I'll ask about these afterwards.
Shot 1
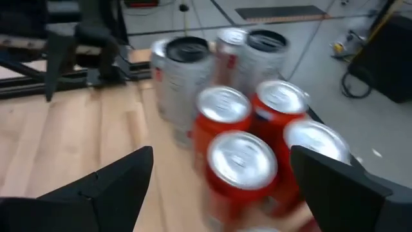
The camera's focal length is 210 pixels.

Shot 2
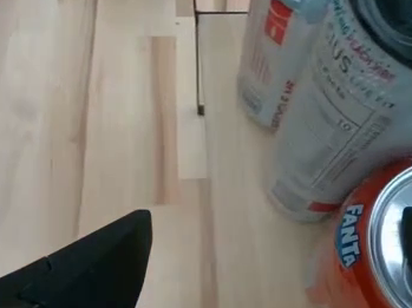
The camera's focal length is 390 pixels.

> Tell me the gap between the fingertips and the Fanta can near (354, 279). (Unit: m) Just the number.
0.030
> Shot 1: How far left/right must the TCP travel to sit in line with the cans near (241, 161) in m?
0.020 to the right
